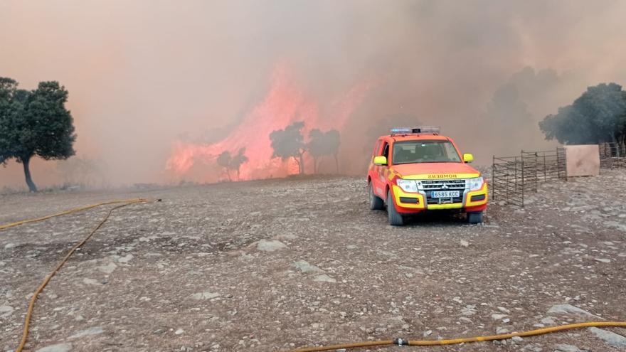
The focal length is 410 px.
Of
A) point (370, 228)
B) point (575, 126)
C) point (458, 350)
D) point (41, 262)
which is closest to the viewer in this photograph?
point (458, 350)

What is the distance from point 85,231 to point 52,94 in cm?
2835

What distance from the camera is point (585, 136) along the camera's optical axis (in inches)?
1770

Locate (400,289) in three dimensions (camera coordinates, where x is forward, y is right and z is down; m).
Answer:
(5.70, 1.23, 1.58)

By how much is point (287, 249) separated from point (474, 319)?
408 cm

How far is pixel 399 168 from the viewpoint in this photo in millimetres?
9867

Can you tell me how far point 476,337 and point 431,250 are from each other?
3465mm

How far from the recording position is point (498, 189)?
1509 centimetres

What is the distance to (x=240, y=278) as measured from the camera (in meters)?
6.40

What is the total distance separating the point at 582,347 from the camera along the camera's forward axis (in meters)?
3.96

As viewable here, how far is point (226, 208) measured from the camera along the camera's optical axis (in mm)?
14078

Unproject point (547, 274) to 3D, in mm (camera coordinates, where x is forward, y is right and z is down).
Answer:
(6102, 3506, 1479)

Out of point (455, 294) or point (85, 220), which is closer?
point (455, 294)

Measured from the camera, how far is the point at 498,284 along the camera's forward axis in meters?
5.76

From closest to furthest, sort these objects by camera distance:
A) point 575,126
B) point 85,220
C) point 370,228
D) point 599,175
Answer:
point 370,228 < point 85,220 < point 599,175 < point 575,126

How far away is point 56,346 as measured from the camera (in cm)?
437

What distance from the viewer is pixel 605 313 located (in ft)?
15.5

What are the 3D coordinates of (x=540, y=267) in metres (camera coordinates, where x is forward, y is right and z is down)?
(6.43, 3.59, 1.45)

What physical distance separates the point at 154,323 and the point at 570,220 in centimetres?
945

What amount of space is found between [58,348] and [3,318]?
1.50 metres

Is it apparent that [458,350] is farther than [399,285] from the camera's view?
No

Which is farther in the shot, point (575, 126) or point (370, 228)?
point (575, 126)

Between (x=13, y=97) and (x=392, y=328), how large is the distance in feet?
125
